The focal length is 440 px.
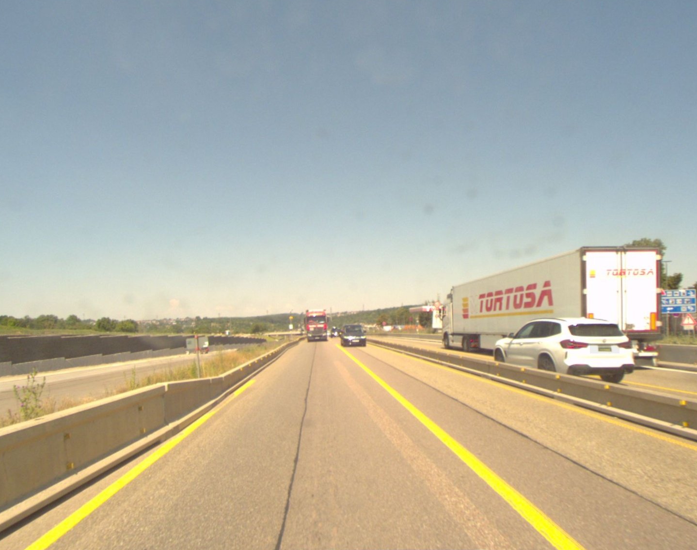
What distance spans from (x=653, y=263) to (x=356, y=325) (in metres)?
25.6

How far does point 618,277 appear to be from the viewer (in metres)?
13.8

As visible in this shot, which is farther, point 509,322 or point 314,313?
point 314,313

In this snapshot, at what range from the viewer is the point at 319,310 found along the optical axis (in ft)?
183

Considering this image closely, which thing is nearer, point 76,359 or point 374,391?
point 374,391

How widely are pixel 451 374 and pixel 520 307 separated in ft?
18.2

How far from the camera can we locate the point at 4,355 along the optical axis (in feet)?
151

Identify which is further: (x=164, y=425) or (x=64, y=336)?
(x=64, y=336)

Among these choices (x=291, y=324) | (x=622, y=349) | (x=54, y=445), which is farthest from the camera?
(x=291, y=324)

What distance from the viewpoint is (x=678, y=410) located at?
8711 mm

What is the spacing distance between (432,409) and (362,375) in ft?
20.4

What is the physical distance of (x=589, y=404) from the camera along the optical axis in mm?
7621

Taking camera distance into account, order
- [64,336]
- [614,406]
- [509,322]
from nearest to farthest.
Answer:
[614,406], [509,322], [64,336]

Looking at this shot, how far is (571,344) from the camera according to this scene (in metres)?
10.3

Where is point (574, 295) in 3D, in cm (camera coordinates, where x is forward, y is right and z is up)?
(1500, 746, -72)

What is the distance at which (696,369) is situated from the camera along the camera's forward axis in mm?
13861

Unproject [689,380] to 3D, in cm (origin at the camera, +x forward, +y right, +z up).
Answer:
(1333, 1015, -320)

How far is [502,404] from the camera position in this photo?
30.1ft

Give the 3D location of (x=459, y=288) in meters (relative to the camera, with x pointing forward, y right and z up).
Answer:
(26.81, 6.57, -0.91)

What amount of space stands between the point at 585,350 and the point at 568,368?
2.19 feet

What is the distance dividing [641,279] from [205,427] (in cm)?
1335

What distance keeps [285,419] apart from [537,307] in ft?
42.1

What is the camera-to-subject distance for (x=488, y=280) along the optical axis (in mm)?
22408
